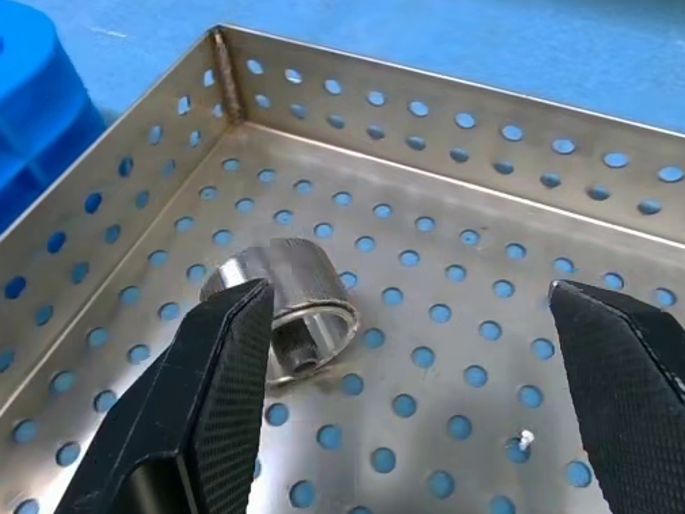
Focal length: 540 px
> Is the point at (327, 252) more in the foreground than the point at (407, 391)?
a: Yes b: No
b
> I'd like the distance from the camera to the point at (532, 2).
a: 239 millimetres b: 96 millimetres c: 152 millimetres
a
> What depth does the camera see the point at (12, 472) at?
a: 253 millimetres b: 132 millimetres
b
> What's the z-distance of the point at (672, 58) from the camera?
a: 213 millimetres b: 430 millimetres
a
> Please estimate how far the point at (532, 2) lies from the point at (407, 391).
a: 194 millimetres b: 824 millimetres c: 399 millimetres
a
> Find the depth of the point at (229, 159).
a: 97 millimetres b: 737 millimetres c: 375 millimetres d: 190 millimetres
d
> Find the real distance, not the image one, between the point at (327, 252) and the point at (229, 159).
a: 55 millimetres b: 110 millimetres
a
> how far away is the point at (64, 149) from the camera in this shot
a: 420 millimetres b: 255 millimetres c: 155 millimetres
c
